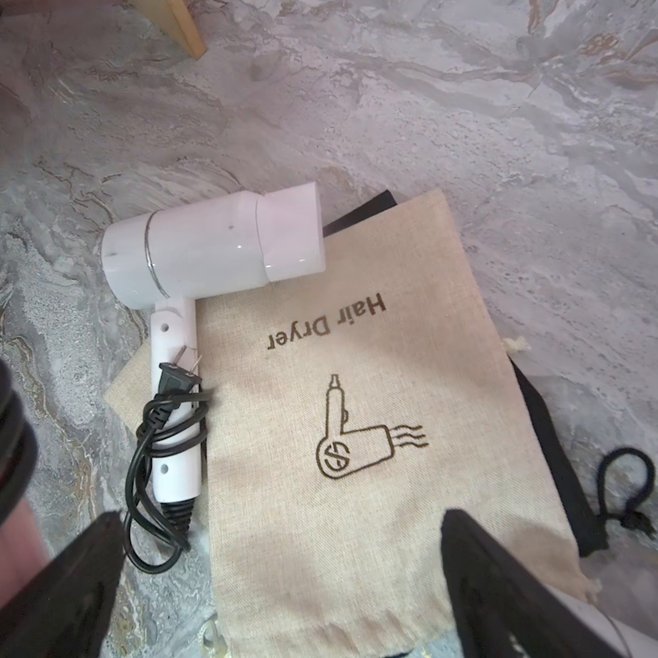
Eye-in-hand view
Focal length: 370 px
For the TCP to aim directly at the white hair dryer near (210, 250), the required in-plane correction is 46 mm to the left and 18 mm up.
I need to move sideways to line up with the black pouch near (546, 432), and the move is 151 mm to the right.
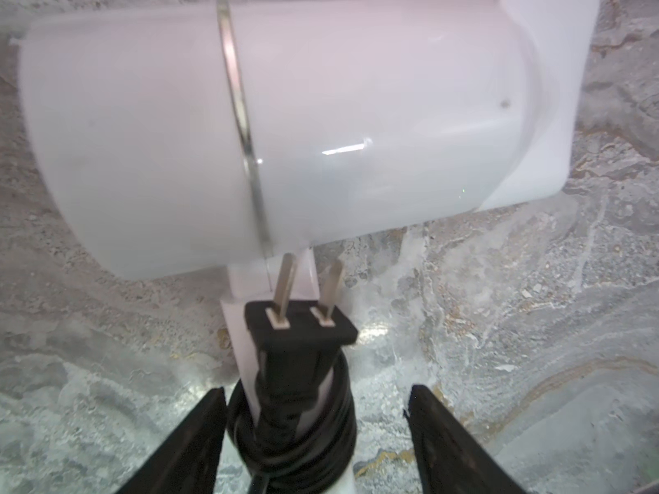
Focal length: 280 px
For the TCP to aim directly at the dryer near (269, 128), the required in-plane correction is 11 mm to the left and 82 mm up.
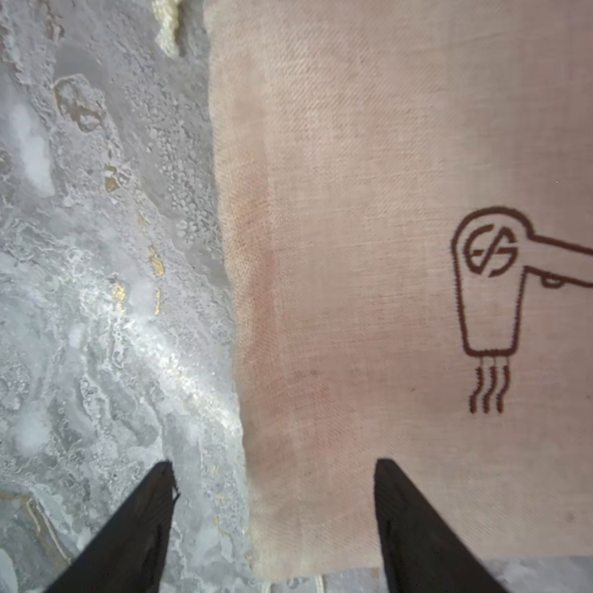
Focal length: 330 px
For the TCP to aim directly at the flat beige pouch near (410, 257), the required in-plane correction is 53 mm to the right and 42 mm up.
